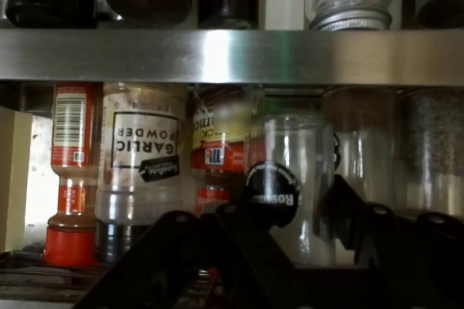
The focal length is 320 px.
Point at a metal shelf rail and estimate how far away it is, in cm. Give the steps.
Location: (117, 57)
Edges: (221, 83), (222, 30)
Span in pixels = sqrt((222 - 221)^2 + (83 - 30)^2) = 53 px
Physical span ≈ 2.4 cm
Distance from the camera = focal length * physical span / span in pixels = 320 * 2.4 / 53 = 14.5 cm
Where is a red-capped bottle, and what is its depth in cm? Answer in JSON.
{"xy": [71, 245], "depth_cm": 17.9}
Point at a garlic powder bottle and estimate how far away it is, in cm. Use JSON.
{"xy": [141, 131], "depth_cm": 15.6}
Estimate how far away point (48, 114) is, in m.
0.23
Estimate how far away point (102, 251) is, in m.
0.16
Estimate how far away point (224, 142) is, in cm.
17.9
